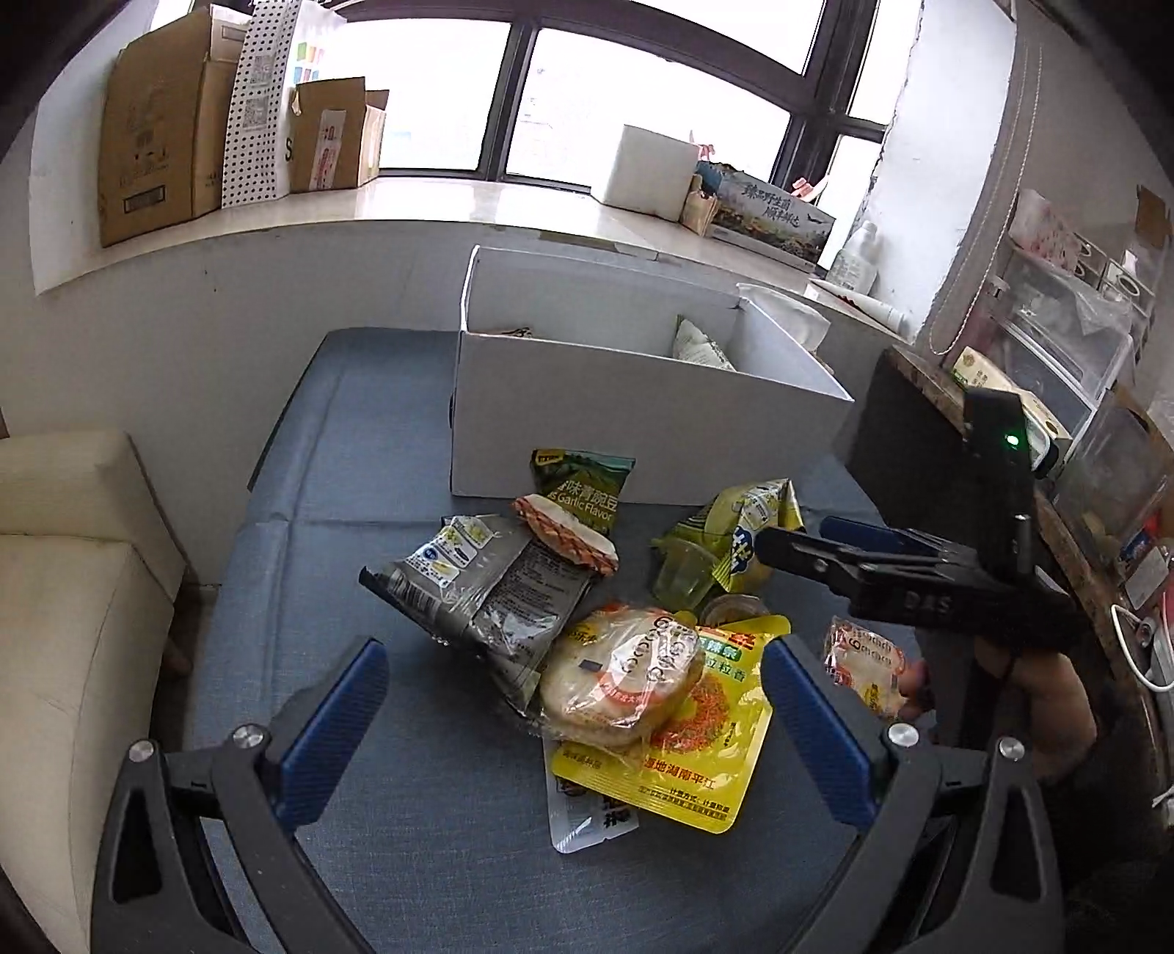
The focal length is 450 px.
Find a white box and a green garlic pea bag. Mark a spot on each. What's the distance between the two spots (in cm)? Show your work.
White box: at (632, 426), depth ~ 28.1 cm
Green garlic pea bag: at (584, 489), depth ~ 28.4 cm
Gap in the image plane ~ 5.0 cm
Depth gap = 28.4 - 28.1 = 0.3 cm
Total distance = sqrt(gap in the image plane**2 + depth gap**2) = sqrt(5.0**2 + 0.3**2) = 5.0 cm
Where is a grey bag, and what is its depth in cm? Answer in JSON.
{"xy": [492, 595], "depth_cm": 21.2}
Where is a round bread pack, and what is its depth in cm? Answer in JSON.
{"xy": [624, 676], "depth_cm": 19.0}
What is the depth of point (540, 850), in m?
0.160
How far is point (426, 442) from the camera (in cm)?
33.3
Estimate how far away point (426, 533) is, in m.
0.273
